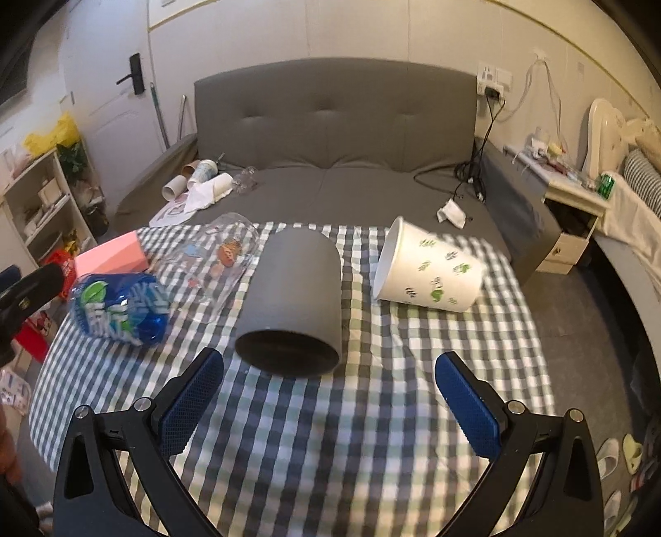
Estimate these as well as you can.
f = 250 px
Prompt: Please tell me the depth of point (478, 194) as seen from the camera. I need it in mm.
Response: 752

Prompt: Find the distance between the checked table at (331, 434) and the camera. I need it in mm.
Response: 153

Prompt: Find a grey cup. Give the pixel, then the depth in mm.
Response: (296, 298), 152 mm

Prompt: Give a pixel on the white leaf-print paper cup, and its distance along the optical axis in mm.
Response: (430, 271), 182 mm

